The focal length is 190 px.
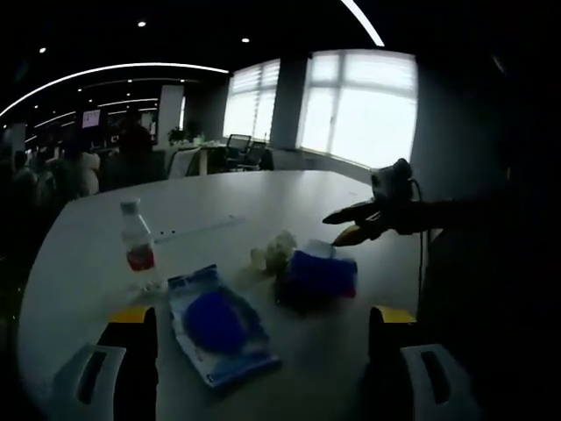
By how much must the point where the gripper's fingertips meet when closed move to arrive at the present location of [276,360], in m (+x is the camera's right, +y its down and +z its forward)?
(0.009, 0.138, 0.079)

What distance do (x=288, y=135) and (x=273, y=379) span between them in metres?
2.91

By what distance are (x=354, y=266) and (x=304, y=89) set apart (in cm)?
273.4

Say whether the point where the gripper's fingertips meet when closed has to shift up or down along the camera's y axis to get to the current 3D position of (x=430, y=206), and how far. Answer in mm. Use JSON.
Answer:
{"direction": "up", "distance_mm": 80}

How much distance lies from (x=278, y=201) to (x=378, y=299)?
1.615ft

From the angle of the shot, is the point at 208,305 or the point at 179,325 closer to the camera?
the point at 179,325

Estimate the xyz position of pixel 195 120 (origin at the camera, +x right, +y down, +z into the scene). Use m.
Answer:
(-2.091, -2.796, 4.289)

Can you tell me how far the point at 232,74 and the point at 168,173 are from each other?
12.599ft

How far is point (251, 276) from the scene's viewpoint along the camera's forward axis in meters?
0.35

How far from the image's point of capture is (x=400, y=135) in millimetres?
1480

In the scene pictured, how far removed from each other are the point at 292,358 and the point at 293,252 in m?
0.20

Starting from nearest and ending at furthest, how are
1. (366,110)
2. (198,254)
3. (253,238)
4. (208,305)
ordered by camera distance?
(208,305) < (198,254) < (253,238) < (366,110)

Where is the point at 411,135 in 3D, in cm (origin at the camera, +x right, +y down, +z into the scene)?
(146.1, -90.1, 137.1)

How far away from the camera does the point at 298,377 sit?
0.18 m

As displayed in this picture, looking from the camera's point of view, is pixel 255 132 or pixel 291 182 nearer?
pixel 291 182

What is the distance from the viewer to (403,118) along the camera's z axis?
1370 millimetres

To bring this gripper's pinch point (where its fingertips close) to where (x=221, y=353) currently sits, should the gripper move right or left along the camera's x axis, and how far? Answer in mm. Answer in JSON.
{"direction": "left", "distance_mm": 66}

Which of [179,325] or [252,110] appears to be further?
[252,110]

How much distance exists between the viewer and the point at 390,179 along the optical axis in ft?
0.89

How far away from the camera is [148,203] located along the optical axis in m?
0.60

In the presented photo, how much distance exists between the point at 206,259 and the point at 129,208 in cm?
20.9

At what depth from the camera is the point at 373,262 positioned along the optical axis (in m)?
0.42

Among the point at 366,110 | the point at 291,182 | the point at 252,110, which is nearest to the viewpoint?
the point at 291,182

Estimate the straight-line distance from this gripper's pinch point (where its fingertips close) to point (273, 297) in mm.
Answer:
206

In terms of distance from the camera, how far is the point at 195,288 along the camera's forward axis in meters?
0.29

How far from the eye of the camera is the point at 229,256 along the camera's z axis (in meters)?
0.40

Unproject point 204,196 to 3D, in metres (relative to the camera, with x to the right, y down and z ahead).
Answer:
(-0.260, -0.100, 0.686)
